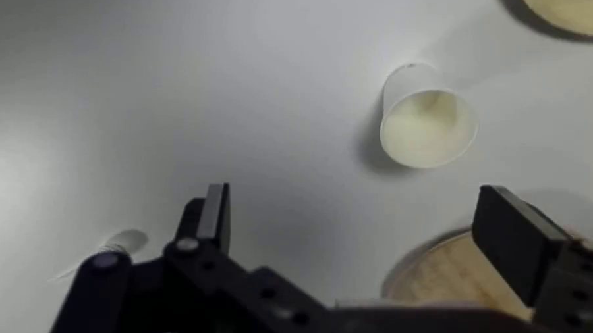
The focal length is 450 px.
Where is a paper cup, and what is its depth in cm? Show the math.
Pixel: (430, 121)
Endpoints: (385, 82), (454, 158)
Apparent size = √((454 - 385)² + (158 - 82)²) = 103 px
Actual size ≈ 9.4 cm
Depth = focal length × actual size / apparent size = 450 × 9.4 / 103 = 41.1 cm
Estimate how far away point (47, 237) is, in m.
0.631
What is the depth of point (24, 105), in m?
0.519
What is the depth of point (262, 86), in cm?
47.1
